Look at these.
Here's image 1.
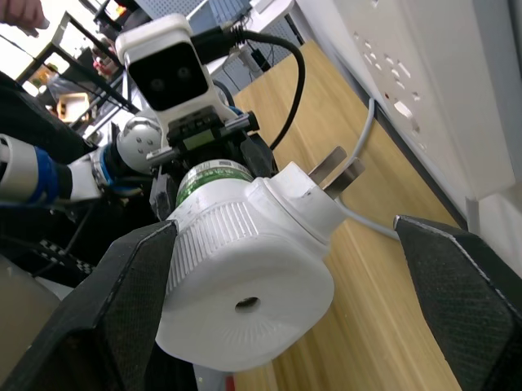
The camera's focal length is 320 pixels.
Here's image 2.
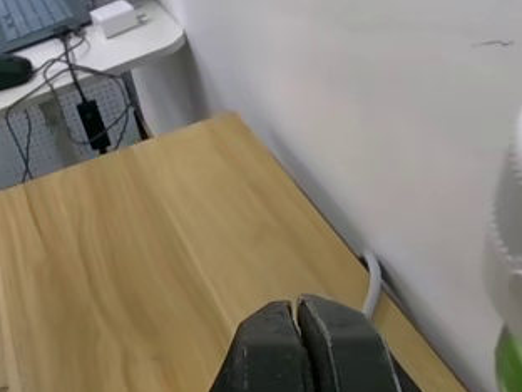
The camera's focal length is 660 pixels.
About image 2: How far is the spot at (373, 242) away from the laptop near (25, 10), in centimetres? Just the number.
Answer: 71.2
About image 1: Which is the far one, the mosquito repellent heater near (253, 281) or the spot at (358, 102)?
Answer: spot at (358, 102)
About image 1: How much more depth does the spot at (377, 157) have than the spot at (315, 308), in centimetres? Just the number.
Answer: 28.5
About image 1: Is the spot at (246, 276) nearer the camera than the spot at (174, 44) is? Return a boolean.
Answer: True
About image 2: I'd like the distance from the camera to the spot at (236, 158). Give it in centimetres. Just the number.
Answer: 58.5
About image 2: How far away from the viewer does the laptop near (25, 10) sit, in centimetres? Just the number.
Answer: 94.9
